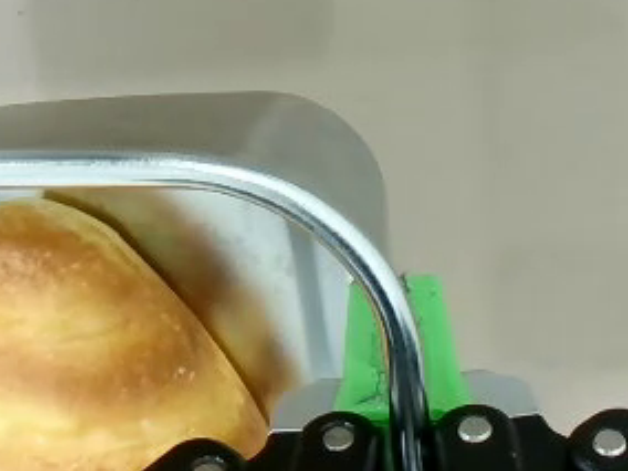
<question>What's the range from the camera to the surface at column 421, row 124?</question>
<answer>From where the picture was taken, the surface at column 421, row 124 is about 264 mm away.</answer>
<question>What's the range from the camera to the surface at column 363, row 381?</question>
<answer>From where the picture was taken, the surface at column 363, row 381 is about 125 mm away.</answer>
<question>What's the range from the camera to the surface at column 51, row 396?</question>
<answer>From where the picture was taken, the surface at column 51, row 396 is about 177 mm away.</answer>
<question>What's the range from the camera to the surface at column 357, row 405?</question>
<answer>From where the picture was taken, the surface at column 357, row 405 is about 122 mm away.</answer>
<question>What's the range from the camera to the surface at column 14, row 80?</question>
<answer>From where the picture was taken, the surface at column 14, row 80 is about 277 mm away.</answer>
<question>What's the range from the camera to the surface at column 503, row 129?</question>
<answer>From where the picture was taken, the surface at column 503, row 129 is about 261 mm away.</answer>
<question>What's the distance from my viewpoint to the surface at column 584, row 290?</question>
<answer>The picture puts the surface at column 584, row 290 at a depth of 288 mm.</answer>
